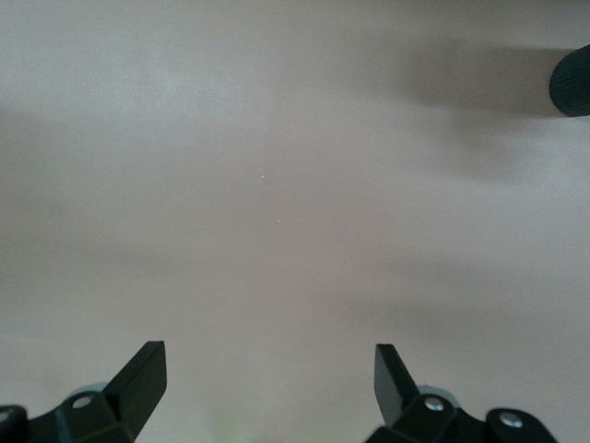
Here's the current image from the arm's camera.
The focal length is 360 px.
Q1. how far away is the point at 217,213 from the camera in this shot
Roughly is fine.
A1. 0.59 m

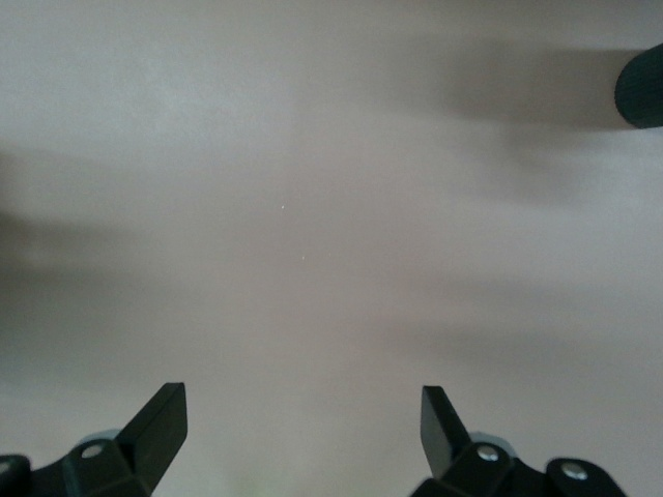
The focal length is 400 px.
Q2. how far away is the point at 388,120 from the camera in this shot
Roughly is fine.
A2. 0.53 m

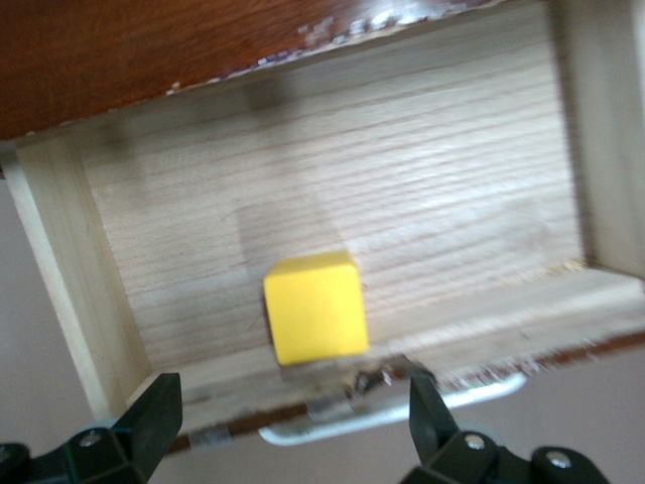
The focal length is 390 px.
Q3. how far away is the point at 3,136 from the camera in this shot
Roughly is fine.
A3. 0.16 m

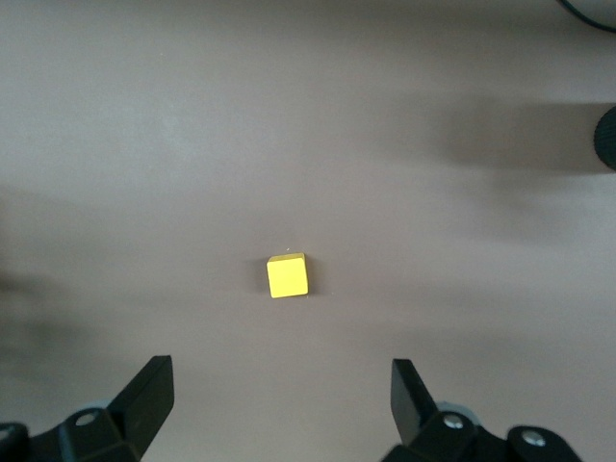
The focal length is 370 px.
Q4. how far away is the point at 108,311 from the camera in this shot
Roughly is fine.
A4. 0.56 m

